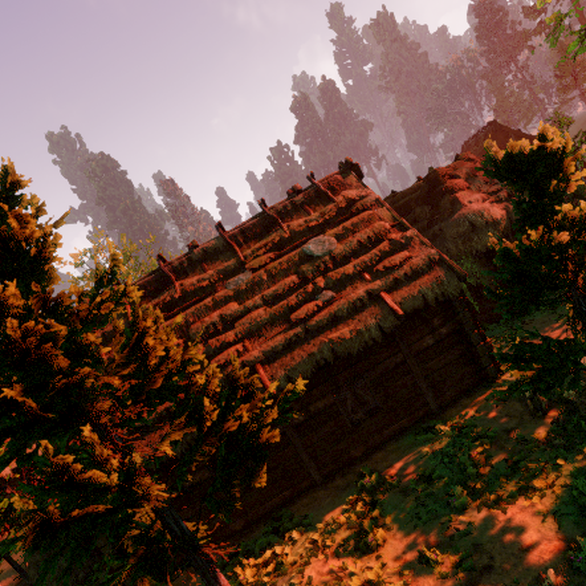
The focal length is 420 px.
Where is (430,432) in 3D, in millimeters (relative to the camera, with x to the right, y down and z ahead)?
(3757, 3841, 11046)

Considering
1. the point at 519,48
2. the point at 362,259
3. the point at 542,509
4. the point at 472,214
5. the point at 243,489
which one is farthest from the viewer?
the point at 519,48

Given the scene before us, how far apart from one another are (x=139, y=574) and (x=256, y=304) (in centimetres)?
812

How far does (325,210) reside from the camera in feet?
47.6

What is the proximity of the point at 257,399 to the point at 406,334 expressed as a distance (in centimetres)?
694

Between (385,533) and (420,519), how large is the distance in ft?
2.74

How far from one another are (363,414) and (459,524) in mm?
4294

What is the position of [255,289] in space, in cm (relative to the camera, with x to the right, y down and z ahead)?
(-114, -4, 1326)

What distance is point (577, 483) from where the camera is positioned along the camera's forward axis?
7.19 meters

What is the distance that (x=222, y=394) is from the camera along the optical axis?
6933 mm

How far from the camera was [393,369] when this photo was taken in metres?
12.0

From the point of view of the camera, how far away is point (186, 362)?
7.04 metres

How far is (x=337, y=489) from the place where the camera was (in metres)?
11.0

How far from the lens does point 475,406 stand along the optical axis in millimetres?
11372

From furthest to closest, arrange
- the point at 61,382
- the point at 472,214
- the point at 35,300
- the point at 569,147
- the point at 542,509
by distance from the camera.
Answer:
the point at 472,214 > the point at 542,509 > the point at 569,147 > the point at 35,300 > the point at 61,382

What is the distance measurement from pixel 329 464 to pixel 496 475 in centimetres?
468

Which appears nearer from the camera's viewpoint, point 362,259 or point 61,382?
point 61,382

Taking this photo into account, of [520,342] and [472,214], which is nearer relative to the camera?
[520,342]

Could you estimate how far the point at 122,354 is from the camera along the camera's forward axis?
6.68m

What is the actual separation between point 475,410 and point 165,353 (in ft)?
28.5

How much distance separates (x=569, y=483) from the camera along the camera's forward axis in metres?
7.53

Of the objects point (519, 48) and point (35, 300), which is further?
point (519, 48)

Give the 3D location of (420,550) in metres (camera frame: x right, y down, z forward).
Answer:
(2.52, 5.09, 7.69)
